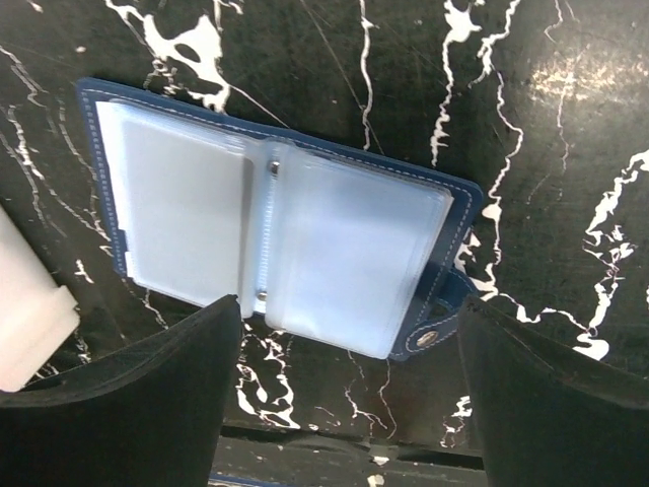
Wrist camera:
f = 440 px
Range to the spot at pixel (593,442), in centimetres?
6.2 centimetres
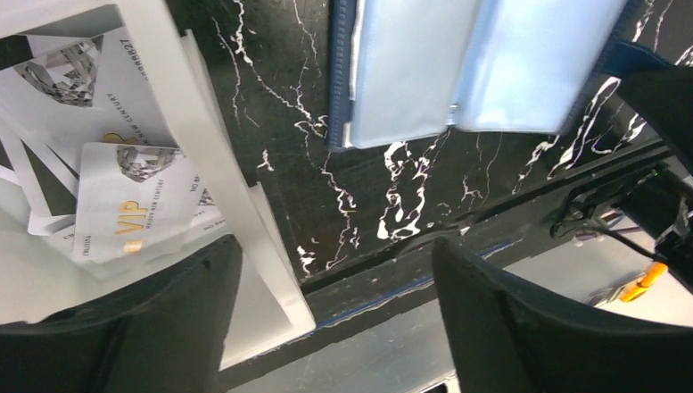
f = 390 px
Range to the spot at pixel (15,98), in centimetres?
13.6 centimetres
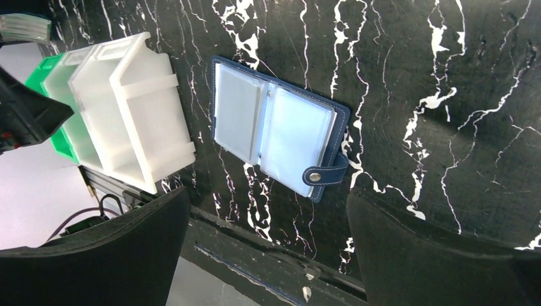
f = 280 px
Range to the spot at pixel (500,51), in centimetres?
15.7 centimetres
